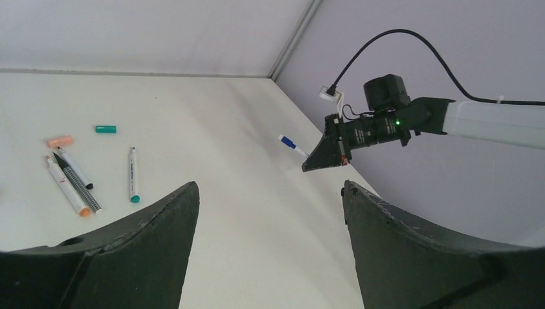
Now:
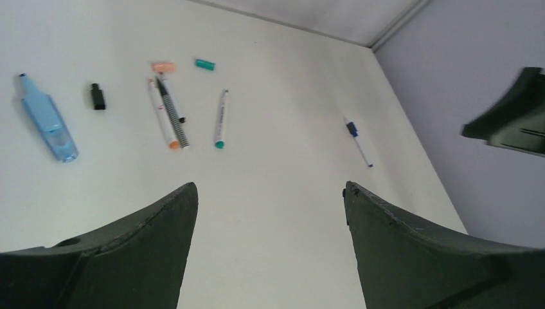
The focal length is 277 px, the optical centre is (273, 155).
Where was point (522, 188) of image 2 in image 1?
[420, 160]
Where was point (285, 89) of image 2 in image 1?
[194, 132]
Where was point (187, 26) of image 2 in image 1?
[81, 98]
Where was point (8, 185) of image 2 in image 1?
out of view
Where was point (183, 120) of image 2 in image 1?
[91, 186]
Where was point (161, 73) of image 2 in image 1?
[58, 147]
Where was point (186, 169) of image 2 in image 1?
hidden
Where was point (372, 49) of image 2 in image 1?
[272, 78]
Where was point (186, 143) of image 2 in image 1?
[98, 207]
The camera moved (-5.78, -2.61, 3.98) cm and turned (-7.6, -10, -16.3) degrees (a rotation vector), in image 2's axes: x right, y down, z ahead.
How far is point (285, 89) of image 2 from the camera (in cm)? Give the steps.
Match in image 1: (194, 132)
Lens distortion: small
With the camera's turn undone = (194, 132) rotated by (7.6, 10, 16.3) degrees = (257, 82)
Disparity in x = 257 − 285 = -28 px
Pixels from centre = 257 − 273 = -16 px
Depth = (focal length × move right − pixels from centre × move ahead) / disparity = (277 × (-5.78) − (-16) × 3.98) / (-28) = (-1601.06 − (-63.68)) / (-28) = -1537.38 / (-28) = 54.9 cm
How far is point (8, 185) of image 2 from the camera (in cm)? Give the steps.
Match in image 1: out of view, so can't triangulate
Depth by eye ≈ 26.4 cm
